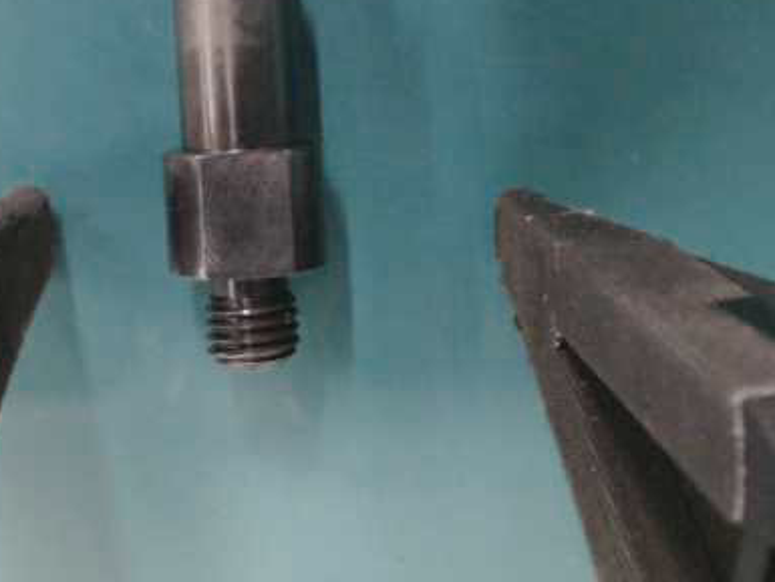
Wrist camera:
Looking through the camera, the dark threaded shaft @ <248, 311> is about 16.1 cm away.
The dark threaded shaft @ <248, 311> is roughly 1.1 cm across.
